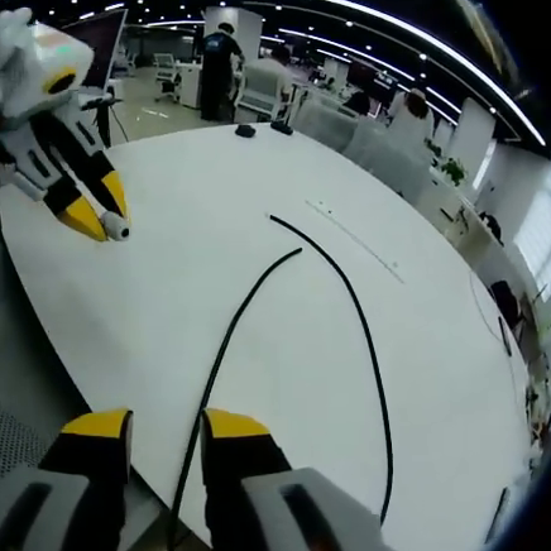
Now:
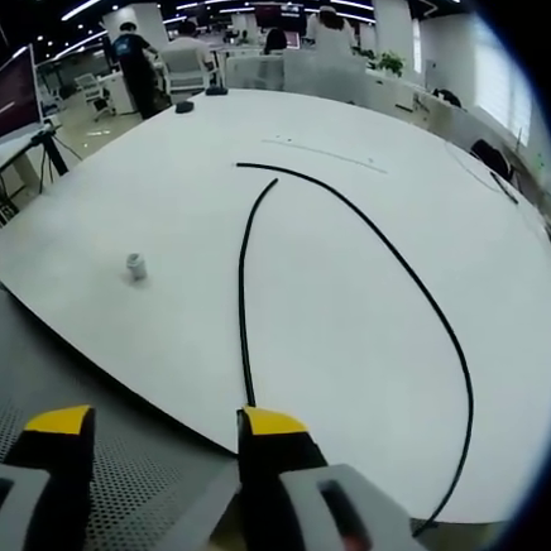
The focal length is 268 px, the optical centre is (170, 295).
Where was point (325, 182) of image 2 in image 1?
[343, 271]
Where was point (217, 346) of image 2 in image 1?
[181, 392]
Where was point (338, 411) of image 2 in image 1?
hidden
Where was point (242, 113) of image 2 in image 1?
[297, 162]
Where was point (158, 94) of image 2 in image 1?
[226, 101]
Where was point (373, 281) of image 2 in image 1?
[344, 386]
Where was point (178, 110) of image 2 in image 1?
[239, 132]
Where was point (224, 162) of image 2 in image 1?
[259, 208]
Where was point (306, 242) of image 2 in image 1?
[301, 324]
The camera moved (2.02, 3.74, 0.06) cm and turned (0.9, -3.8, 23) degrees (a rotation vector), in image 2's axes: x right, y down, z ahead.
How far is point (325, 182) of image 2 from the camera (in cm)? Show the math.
Same point in image 1: (343, 271)
Lens distortion: too large to triangulate
Depth ≈ 37.6 cm
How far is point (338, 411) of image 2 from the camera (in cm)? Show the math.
Same point in image 1: hidden, so can't triangulate
Depth ≈ 18.9 cm
